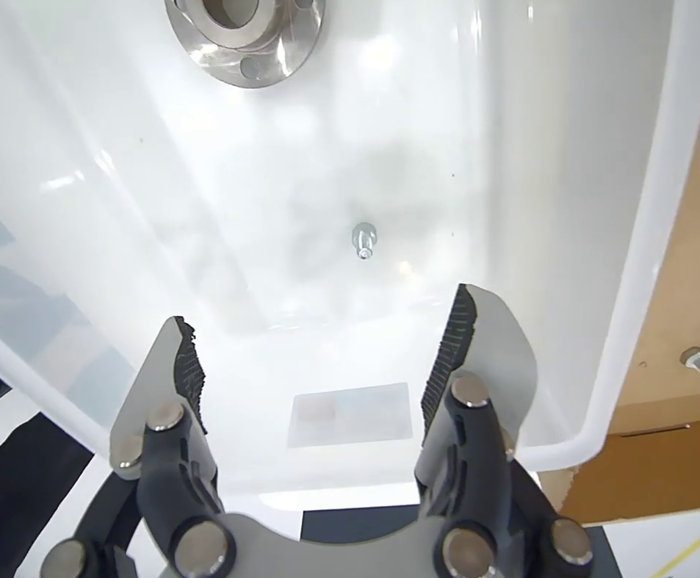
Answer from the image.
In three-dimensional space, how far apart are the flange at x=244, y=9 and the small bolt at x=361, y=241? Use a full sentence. The estimated distance from the small bolt at x=361, y=241 to the flange at x=244, y=9 is 10.1 cm.
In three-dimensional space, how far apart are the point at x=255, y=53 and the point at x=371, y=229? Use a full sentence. The estimated distance from the point at x=371, y=229 to the point at x=255, y=53 is 8.7 cm.
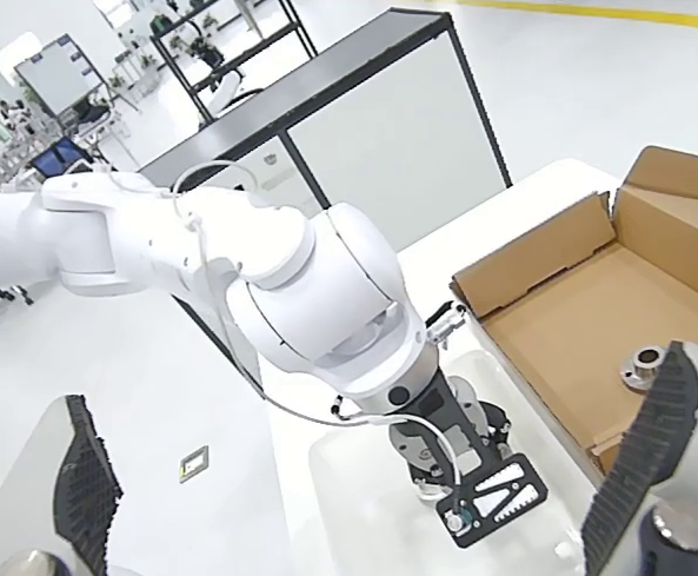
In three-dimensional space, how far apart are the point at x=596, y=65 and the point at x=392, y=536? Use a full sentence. The estimated distance from the point at x=392, y=536 to the point at x=596, y=65 is 287.9 cm.
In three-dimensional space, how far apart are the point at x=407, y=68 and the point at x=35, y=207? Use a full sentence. The estimated distance from the point at x=35, y=207 to the point at x=407, y=68 is 76.0 cm.
